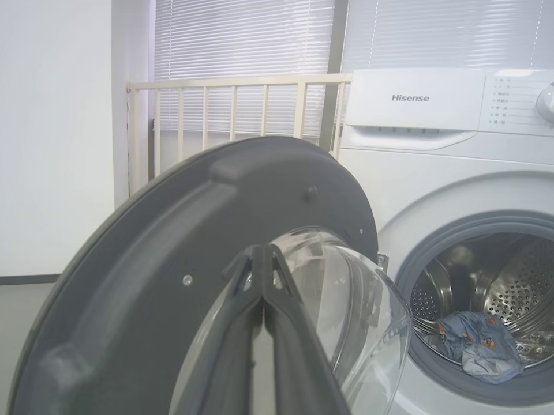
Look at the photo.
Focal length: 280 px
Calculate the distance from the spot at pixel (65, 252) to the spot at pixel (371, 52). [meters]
Close to 1.70 m.
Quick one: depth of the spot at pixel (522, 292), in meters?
Somewhere near 0.72 m.
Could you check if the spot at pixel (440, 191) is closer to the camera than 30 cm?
no
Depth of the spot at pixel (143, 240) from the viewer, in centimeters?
Its depth is about 17 cm.
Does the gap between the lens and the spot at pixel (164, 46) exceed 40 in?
yes
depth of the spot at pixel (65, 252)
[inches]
I'd say 50 in.
